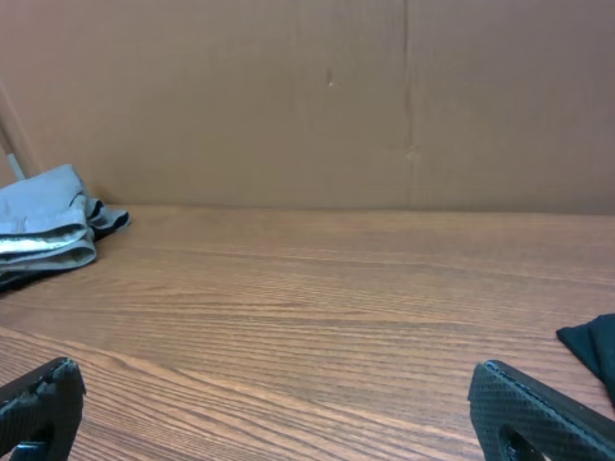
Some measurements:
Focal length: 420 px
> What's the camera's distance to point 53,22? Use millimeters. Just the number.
682
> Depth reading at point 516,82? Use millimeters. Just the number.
508
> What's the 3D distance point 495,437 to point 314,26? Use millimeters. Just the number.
549
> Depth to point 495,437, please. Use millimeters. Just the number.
88
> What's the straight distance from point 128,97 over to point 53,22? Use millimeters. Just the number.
183
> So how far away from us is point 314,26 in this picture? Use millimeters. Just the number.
541
